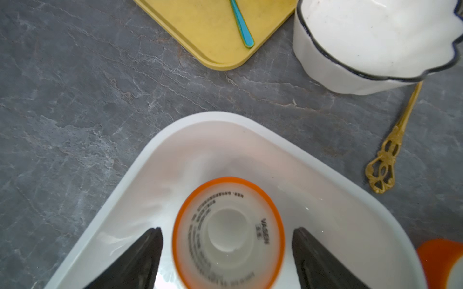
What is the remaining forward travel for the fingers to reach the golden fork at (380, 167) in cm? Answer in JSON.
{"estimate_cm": 6.4}
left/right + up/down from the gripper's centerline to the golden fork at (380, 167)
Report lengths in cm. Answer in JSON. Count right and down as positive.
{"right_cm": 14.2, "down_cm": -0.2}
